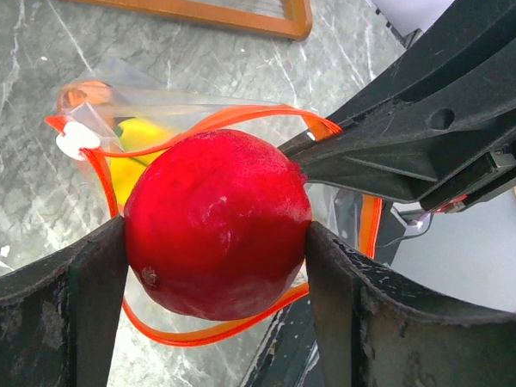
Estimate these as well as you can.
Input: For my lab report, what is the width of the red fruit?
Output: The breadth of the red fruit is about 6.4 cm.
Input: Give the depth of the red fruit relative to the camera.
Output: The depth of the red fruit is 11.7 cm.
